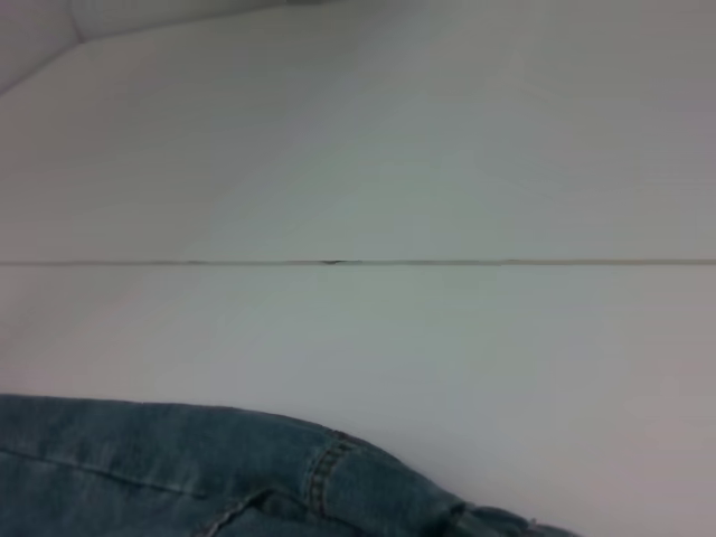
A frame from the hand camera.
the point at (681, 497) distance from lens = 0.257 metres.
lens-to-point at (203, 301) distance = 0.445 metres.
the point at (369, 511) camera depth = 0.238 metres.
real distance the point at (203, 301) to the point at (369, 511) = 0.242 metres.
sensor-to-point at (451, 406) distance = 0.321 metres.
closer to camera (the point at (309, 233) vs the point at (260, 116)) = The point at (309, 233).
